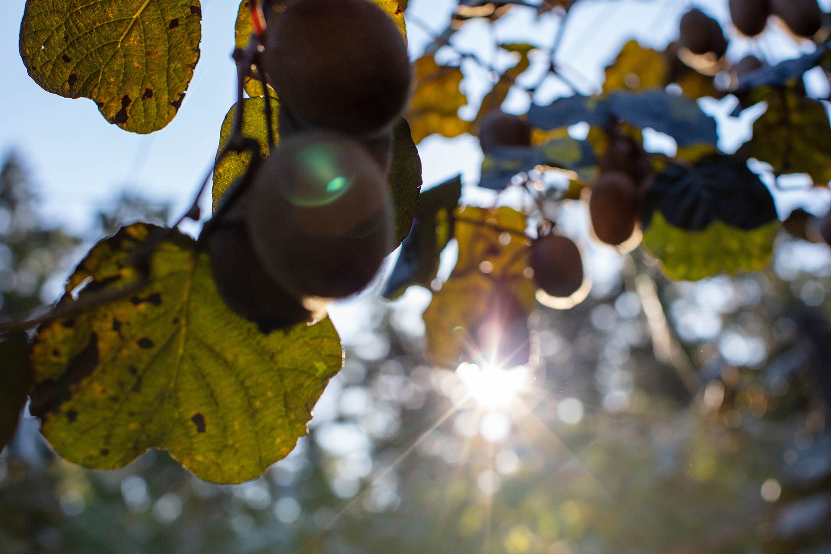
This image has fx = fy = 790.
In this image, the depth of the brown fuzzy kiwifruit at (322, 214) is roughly 9.8 inches.
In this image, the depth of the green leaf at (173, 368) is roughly 13.2 inches.
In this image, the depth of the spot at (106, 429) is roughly 13.3 inches.
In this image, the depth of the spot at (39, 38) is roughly 13.8 inches.
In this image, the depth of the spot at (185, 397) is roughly 13.4 inches.
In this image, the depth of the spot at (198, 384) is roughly 13.4 inches.
